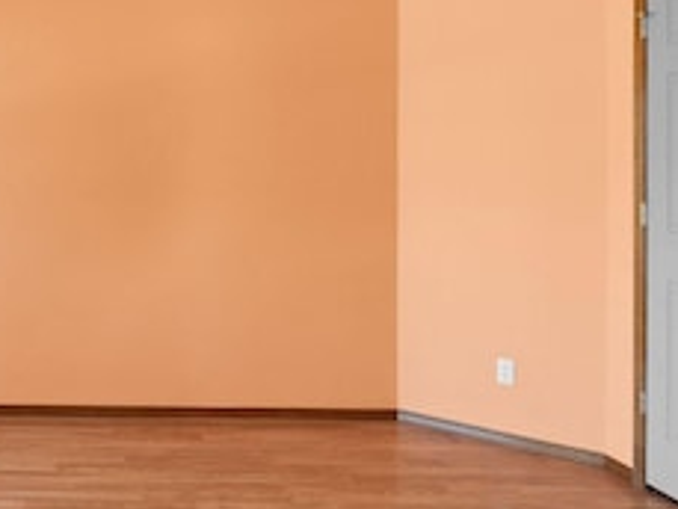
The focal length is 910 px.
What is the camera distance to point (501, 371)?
15.5 ft

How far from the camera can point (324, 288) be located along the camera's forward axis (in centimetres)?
491

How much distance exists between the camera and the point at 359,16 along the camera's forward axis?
4850 mm

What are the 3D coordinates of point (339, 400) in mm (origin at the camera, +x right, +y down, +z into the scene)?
(-37, 752, 4969)

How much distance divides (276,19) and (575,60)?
56.0 inches

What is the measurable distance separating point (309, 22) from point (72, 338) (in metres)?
2.08

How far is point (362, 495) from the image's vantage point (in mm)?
3824

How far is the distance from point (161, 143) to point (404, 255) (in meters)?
1.39

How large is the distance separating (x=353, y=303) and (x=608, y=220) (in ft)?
4.17

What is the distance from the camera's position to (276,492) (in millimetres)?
3761

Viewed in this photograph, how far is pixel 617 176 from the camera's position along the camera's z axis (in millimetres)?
4326

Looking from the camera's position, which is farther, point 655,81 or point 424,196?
point 424,196

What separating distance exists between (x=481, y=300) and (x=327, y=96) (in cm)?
127

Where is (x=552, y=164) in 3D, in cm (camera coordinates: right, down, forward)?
(92, -43, 453)

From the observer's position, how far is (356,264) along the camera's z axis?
494 cm

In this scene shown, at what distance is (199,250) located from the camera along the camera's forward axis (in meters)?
4.75

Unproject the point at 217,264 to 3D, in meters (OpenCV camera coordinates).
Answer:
(-0.64, 0.05, 4.77)

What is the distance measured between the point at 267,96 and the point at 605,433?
2.18 metres

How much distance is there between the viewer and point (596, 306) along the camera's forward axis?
4.48 meters
